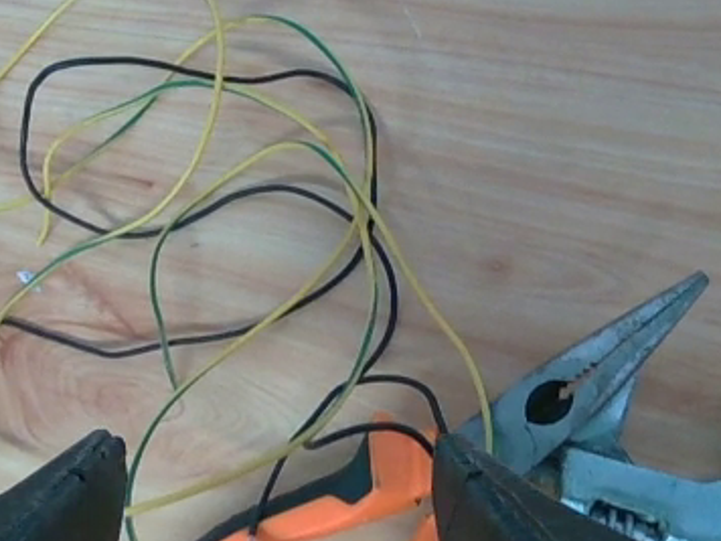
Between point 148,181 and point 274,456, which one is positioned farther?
point 148,181

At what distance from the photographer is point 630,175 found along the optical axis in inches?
8.01

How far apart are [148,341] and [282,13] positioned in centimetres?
10.3

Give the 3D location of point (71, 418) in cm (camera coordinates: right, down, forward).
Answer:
(-8.3, 4.3, 21.8)

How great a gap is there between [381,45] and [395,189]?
4.2cm

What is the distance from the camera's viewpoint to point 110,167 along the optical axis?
23.5 cm

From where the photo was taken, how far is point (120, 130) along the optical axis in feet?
0.779

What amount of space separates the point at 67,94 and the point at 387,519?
0.162 m

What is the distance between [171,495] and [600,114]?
149 mm

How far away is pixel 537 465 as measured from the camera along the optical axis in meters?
0.178

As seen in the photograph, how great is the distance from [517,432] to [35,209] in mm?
158

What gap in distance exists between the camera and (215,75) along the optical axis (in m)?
0.235

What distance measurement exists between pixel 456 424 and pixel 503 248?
46 millimetres

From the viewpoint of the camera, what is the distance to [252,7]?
0.238 m

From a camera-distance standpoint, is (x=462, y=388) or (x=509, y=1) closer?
(x=462, y=388)

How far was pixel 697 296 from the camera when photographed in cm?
17.7

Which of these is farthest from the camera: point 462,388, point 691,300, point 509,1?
point 509,1

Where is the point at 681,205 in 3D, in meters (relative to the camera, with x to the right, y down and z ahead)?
(0.077, -0.015, 0.199)

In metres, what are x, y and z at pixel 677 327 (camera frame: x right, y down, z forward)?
(0.074, 0.014, 0.192)

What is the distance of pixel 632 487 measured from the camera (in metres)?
0.173

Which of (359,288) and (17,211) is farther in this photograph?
(17,211)

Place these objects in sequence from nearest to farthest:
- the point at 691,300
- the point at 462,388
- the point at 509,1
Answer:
the point at 691,300
the point at 462,388
the point at 509,1

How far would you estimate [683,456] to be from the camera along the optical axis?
0.184m
